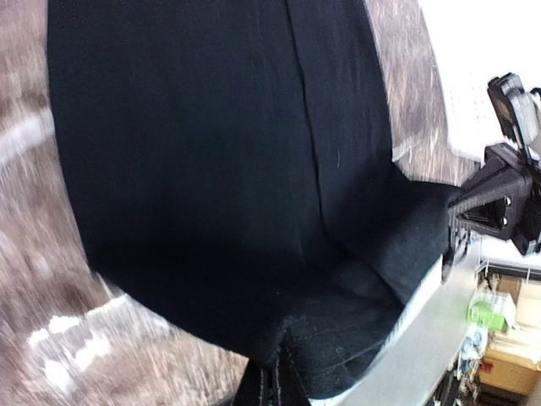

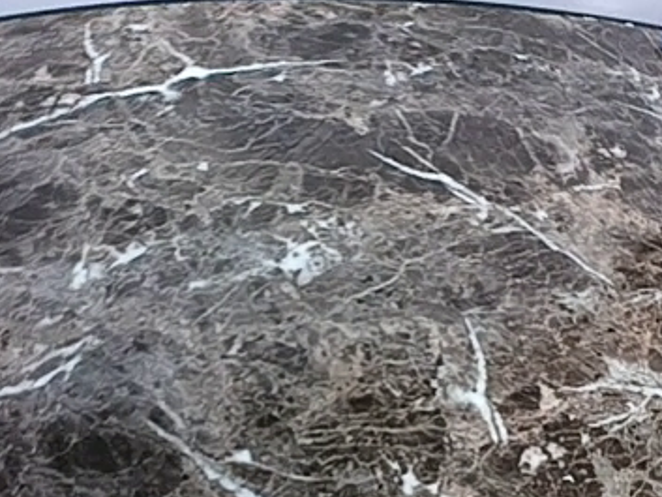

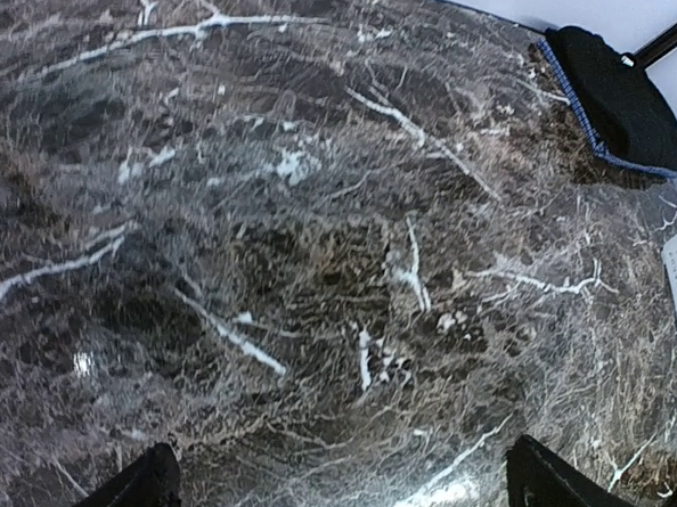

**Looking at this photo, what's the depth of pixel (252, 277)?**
approx. 0.24 m

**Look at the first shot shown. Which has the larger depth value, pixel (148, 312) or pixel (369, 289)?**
pixel (369, 289)

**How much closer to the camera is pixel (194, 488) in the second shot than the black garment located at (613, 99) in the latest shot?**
0.15 m

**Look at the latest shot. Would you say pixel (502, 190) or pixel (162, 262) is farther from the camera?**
pixel (502, 190)

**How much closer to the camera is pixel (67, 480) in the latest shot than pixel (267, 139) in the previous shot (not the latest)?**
0.23 m

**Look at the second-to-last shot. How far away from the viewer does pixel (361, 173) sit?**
approx. 0.39 m

